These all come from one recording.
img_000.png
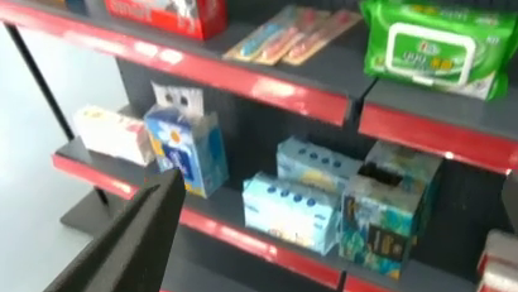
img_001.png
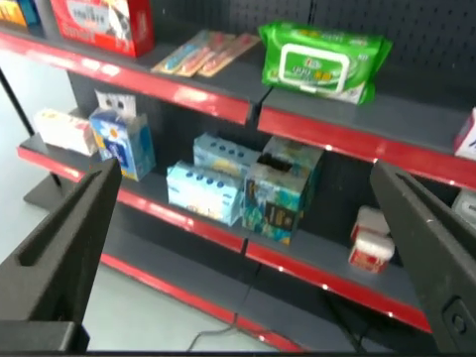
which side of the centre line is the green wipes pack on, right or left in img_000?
right
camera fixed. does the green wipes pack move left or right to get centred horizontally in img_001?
left
